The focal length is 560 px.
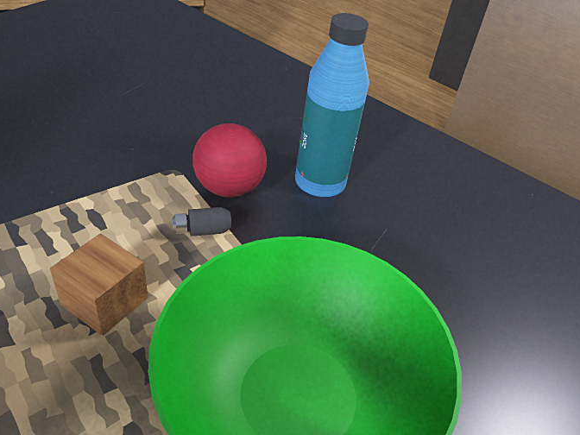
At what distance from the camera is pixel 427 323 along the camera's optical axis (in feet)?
1.234

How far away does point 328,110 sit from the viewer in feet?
1.542

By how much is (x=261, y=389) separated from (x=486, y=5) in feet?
5.907

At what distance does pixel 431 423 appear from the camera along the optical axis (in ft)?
1.098

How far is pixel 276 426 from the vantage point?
36.3 cm

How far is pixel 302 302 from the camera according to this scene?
1.374 feet

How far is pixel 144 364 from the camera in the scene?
391 mm

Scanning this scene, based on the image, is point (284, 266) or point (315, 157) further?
point (315, 157)

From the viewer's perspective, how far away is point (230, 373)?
0.385 meters

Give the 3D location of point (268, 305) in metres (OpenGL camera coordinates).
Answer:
(-0.016, -0.065, -0.414)

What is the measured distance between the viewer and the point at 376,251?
1.614 feet

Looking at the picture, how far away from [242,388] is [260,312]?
57 millimetres

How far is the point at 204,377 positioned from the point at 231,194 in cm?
18.0

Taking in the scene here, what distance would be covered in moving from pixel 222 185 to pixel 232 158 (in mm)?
27

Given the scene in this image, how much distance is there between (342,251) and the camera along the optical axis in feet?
1.341

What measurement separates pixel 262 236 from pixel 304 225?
0.041m

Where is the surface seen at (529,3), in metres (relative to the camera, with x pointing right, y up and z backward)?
(0.612, 0.548, -1.398)

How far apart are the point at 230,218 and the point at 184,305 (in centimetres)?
12.3

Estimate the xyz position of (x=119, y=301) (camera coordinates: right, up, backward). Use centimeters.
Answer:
(-12.0, -6.0, -39.9)
